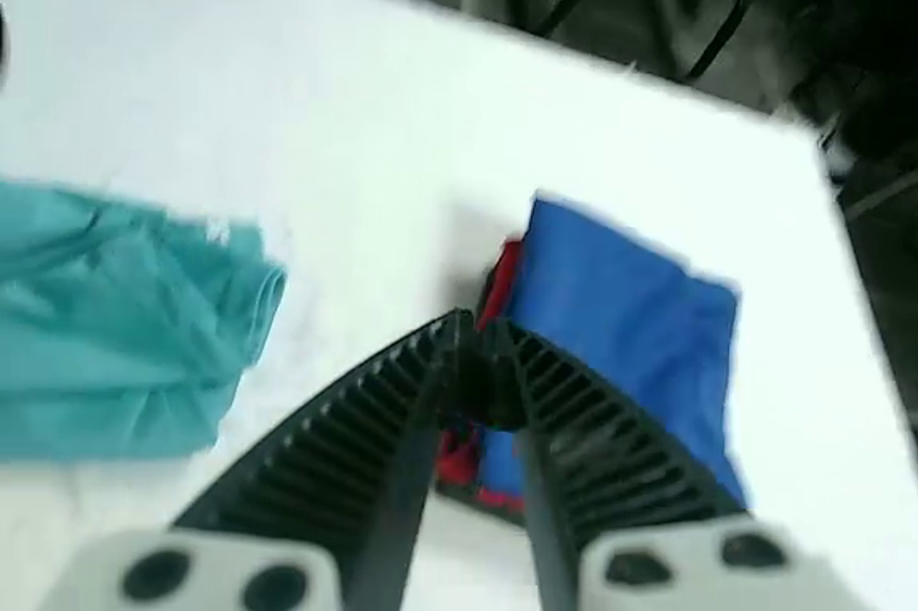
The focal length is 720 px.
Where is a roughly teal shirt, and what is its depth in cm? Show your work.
Position in the image: (136, 311)
Edge pixels: (142, 205), (142, 458)
Size in pixels = 458 - 205 = 253 px
Real size ≈ 12.2 cm
Distance from the camera = focal length × real size / size in pixels = 720 × 12.2 / 253 = 34.7 cm
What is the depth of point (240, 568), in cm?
7.0
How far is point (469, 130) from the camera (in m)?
0.509
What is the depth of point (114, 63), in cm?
42.6
